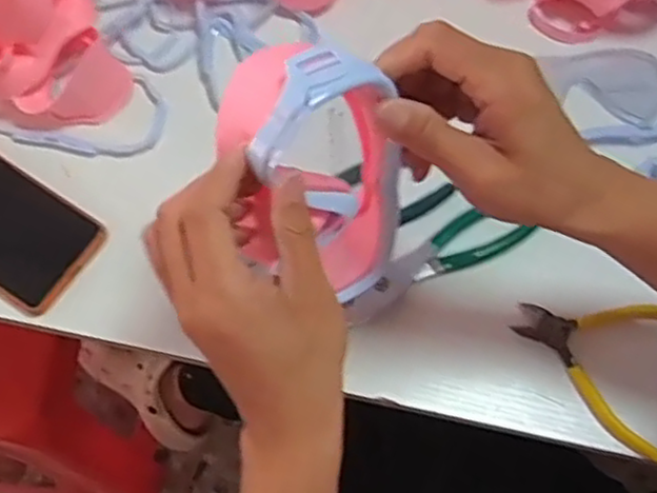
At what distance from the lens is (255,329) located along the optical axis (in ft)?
1.015

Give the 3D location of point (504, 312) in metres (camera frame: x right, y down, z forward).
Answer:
(0.124, 0.046, 0.527)

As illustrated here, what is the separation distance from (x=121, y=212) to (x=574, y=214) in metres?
0.327

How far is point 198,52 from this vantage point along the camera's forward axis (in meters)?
0.597

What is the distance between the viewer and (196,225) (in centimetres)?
31.1

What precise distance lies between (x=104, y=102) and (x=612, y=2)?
1.327 feet

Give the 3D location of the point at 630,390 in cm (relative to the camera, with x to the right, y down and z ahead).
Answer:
(20.5, 9.8, 50.7)

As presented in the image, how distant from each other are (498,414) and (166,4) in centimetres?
41.2

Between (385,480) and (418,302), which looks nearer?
(418,302)

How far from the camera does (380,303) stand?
1.714 feet

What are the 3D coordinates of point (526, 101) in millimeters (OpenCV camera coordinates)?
(86, -63, 325)

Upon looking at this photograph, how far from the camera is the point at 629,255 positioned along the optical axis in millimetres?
384

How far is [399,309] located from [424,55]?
233 mm

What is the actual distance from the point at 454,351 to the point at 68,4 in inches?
14.66

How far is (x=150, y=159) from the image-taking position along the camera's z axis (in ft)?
1.839

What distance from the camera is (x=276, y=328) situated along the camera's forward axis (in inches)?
12.29

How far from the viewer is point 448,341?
520mm

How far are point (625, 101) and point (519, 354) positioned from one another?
0.227 metres

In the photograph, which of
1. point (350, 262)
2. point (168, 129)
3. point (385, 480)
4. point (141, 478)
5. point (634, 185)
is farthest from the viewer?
point (141, 478)

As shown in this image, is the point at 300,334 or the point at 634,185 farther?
the point at 634,185

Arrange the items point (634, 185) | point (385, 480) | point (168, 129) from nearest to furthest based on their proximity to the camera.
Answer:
point (634, 185) < point (168, 129) < point (385, 480)

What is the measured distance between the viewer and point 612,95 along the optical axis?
1.941 feet
